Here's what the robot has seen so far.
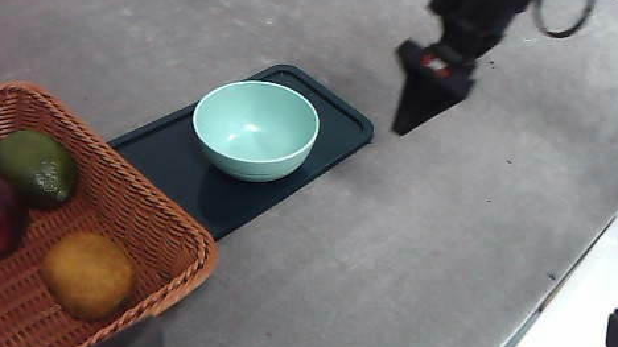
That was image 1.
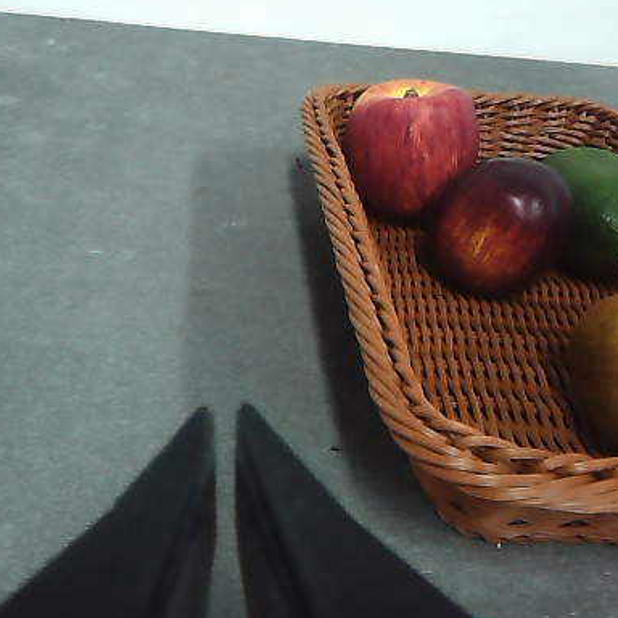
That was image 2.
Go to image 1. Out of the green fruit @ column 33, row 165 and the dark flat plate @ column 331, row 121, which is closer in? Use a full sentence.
Between the green fruit @ column 33, row 165 and the dark flat plate @ column 331, row 121, the one that comes first in depth is the green fruit.
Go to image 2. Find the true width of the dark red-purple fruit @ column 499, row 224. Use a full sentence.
The physical width of the dark red-purple fruit @ column 499, row 224 comes out to 2.2in.
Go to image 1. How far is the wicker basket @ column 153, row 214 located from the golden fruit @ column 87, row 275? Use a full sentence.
The Euclidean distance from the wicker basket @ column 153, row 214 to the golden fruit @ column 87, row 275 measures 2.8in.
